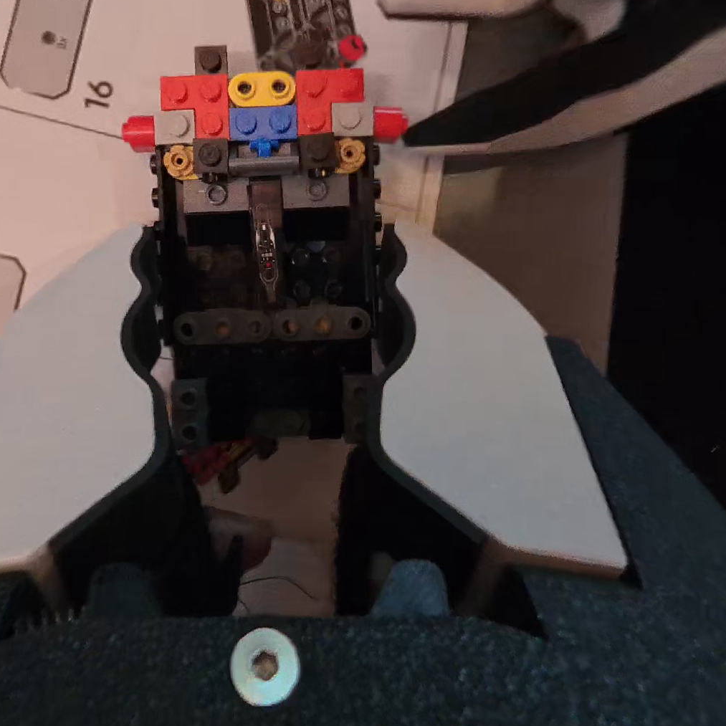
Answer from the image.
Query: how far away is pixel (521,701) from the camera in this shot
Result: ~0.056 m
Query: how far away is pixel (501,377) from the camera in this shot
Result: ~0.090 m
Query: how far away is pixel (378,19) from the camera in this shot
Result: ~0.155 m
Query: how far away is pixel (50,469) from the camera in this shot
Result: ~0.069 m
